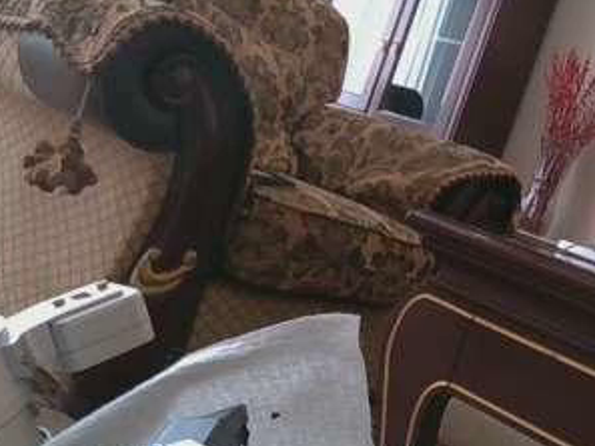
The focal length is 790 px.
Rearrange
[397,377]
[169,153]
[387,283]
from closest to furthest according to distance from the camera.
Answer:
[397,377] < [169,153] < [387,283]

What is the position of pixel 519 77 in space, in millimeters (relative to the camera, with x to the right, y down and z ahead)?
(957, -630, 3303)

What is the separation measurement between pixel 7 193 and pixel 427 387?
85.3 cm

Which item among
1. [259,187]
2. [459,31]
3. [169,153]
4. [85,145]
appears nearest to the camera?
[85,145]

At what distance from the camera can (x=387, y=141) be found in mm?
1998

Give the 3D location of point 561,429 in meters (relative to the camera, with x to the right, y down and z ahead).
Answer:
(0.304, 0.238, 0.868)

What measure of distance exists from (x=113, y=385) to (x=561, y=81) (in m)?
2.331

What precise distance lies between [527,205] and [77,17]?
2196 mm

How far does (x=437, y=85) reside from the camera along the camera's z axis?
10.785 ft

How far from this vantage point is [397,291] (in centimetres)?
162.8

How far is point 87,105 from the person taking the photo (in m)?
1.130

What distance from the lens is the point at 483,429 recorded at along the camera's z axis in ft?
6.417

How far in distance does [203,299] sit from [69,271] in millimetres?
221

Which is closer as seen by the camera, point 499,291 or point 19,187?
point 499,291

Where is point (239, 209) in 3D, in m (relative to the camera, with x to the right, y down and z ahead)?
(-0.095, -0.023, 1.352)

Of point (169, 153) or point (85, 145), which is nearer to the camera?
point (85, 145)

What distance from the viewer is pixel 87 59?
1.114 metres

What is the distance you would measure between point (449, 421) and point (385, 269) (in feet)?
1.916

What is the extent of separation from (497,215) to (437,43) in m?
1.636

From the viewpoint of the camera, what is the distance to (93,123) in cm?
115.8

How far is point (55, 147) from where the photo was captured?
3.728 feet

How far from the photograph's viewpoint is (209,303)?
1.387 meters
